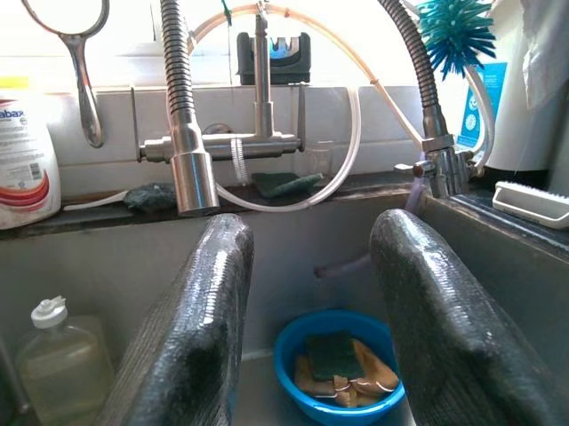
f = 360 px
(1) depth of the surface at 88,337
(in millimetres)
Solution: about 357 millimeters
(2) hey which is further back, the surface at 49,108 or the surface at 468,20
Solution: the surface at 49,108
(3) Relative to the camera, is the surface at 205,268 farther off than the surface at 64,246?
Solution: no
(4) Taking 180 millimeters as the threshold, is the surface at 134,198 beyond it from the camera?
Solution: yes
